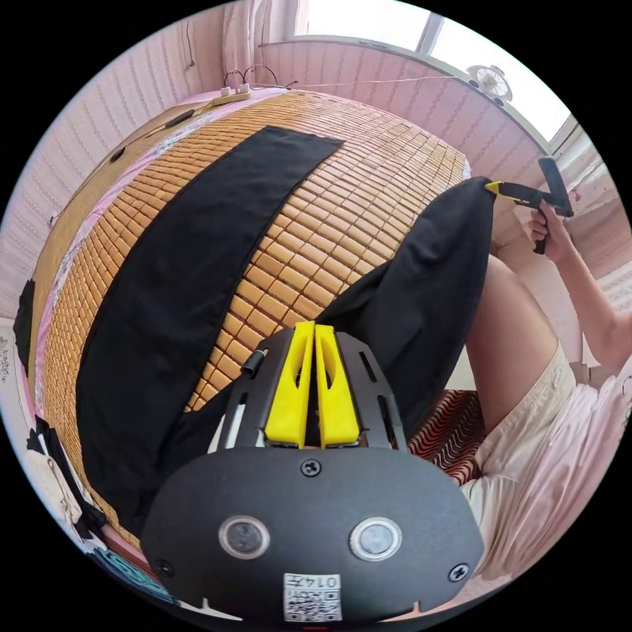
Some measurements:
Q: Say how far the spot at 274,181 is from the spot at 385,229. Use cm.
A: ~24.2 cm.
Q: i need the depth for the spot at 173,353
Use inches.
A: ~9.1 in.
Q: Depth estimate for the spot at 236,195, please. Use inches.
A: ~11.5 in.
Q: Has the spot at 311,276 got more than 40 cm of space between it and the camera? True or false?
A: False.
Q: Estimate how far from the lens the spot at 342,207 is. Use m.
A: ~0.308 m.
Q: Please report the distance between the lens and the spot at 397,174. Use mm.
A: ~351 mm.
